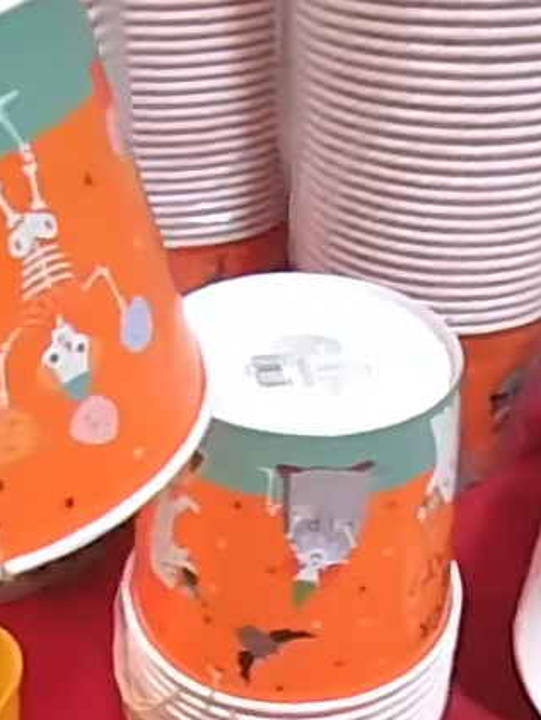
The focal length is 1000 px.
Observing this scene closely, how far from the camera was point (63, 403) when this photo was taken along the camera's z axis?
0.270m

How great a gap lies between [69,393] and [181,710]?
22.4 centimetres

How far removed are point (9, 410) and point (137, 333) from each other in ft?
0.146

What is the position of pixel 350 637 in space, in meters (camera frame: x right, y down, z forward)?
(0.033, 0.115, 0.405)

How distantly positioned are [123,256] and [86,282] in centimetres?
1.7

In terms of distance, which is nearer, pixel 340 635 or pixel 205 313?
pixel 340 635

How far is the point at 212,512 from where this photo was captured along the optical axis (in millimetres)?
388

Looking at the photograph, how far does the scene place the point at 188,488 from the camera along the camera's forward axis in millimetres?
392

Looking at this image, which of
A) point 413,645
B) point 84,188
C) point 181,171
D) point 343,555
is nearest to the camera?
point 84,188

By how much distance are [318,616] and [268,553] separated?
0.038m

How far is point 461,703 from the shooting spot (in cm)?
49.2

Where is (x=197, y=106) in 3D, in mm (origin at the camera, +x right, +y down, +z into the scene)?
(-42, -146, 596)

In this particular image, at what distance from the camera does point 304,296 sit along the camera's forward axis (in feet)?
1.576

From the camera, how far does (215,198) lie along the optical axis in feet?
2.031

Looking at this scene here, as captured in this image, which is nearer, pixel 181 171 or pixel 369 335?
pixel 369 335

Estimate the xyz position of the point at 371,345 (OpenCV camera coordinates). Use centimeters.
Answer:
(4.4, -0.6, 43.8)

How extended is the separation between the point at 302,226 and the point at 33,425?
0.349m

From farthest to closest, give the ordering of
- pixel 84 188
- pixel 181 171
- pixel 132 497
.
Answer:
pixel 181 171 > pixel 132 497 > pixel 84 188

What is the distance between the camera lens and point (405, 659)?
0.428 meters

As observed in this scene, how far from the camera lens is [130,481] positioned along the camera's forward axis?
0.291 meters

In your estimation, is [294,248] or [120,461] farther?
[294,248]

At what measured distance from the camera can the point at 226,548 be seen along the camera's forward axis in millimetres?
389

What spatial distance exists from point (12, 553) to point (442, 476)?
0.194 meters
